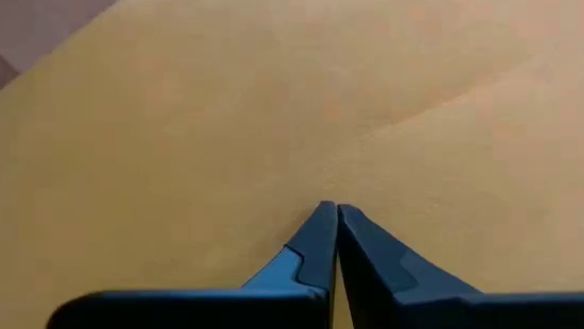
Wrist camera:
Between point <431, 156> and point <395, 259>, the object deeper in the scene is point <431, 156>.
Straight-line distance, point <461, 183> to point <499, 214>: 1.7 centimetres.
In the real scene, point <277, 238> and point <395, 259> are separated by 4.8 centimetres, point to point.
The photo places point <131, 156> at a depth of 11.0 centimetres.
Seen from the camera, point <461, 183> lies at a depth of 11.3 centimetres.
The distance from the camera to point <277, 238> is 10.9 centimetres.
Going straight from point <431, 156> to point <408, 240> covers 2.9 centimetres.
